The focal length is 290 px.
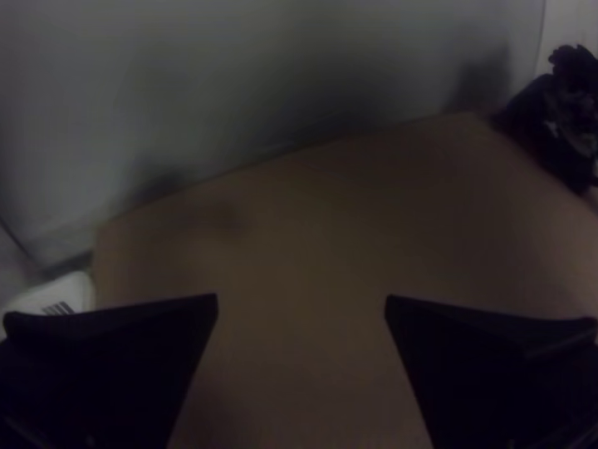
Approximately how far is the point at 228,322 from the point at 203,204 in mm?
225

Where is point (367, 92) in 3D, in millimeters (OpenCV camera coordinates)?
(167, -324, 637)

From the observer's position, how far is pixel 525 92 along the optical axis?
460mm

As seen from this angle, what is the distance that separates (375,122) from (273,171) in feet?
1.19

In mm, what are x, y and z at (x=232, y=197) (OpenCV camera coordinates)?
(-114, -46, 478)

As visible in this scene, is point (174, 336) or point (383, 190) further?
point (383, 190)

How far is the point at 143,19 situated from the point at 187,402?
595 millimetres

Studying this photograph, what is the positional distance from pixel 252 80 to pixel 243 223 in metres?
0.31

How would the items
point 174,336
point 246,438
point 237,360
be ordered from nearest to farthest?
point 174,336, point 246,438, point 237,360

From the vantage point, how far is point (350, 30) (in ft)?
1.67

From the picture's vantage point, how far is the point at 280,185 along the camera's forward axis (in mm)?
485

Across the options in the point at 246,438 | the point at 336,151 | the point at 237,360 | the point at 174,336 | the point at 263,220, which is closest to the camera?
the point at 174,336

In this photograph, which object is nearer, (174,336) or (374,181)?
(174,336)

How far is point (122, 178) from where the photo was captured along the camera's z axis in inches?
22.03

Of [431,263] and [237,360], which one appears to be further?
[431,263]

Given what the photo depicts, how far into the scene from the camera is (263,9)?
0.43m

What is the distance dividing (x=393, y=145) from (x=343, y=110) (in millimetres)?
184

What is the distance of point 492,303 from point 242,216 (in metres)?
0.39

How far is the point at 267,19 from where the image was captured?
0.45m

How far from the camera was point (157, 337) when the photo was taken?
6.6 centimetres

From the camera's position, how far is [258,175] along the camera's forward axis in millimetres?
509

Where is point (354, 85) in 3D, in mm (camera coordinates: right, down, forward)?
(130, -329, 612)

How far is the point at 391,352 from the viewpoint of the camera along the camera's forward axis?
0.28m
